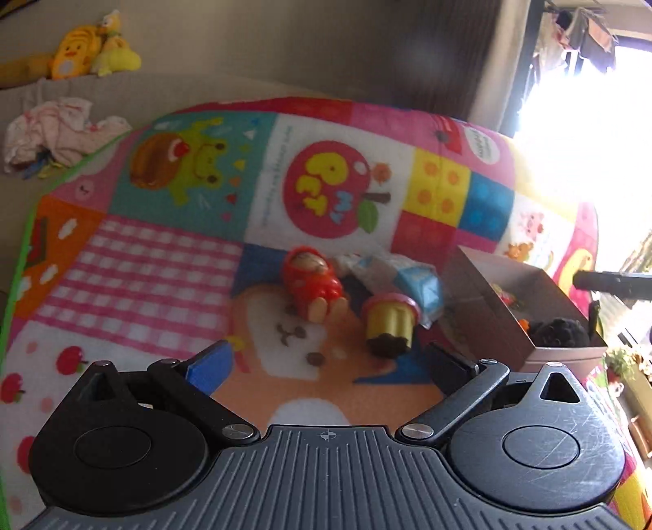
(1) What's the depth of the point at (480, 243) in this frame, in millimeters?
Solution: 455 millimeters
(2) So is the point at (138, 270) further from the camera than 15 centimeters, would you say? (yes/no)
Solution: yes
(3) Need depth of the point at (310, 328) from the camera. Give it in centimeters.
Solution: 28.7 centimeters
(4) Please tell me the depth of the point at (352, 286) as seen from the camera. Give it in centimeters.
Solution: 36.3 centimeters
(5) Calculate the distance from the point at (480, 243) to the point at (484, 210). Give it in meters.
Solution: 0.056 meters
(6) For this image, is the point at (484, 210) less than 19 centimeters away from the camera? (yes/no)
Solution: no
